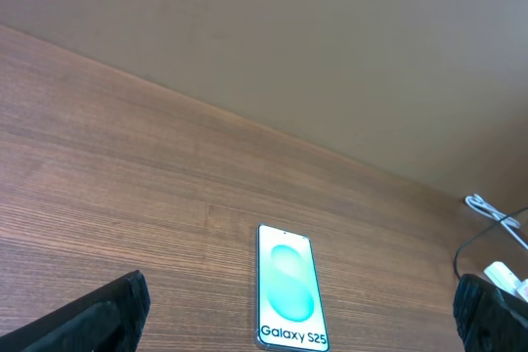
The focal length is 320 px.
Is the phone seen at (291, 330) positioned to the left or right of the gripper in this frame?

left

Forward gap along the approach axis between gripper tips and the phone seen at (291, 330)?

12.2 cm

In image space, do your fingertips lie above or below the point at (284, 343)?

above

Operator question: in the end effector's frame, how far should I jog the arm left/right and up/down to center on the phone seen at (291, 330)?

left by 1.2 cm, then down by 17.5 cm

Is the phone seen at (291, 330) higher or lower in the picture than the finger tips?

lower

